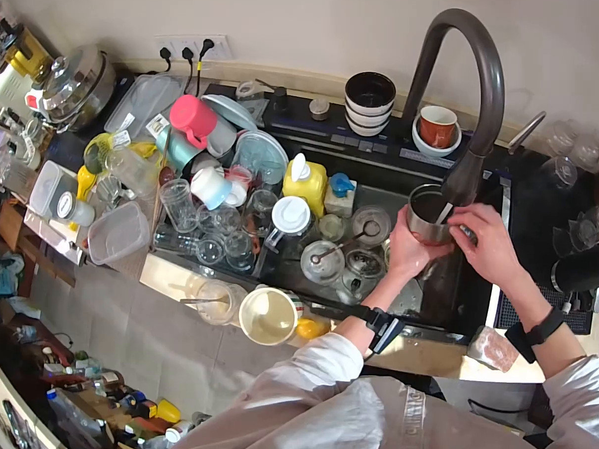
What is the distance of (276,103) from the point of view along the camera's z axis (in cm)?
61.9

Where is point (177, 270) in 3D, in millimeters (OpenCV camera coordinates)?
(-249, 97, 583)

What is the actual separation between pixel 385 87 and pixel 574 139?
0.424 meters

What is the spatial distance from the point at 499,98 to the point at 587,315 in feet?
1.970

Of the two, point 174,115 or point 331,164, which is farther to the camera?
point 331,164

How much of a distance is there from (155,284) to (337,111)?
21.29 inches

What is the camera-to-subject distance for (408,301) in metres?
0.715

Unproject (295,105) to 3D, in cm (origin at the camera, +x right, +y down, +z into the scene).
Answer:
(-1.4, -25.3, 61.6)

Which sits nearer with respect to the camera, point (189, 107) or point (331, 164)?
point (189, 107)

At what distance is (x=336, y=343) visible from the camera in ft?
1.258

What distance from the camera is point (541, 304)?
308 mm

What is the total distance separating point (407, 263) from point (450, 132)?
25.7 centimetres

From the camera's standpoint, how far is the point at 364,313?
42.3cm

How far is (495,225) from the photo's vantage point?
37.1cm

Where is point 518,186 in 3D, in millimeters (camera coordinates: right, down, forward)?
(497, -79, 562)

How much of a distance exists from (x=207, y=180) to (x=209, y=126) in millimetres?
131

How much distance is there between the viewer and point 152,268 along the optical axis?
0.597 meters

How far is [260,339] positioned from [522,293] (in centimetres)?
41.9

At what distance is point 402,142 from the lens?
0.585 meters

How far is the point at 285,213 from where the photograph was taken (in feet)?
1.890
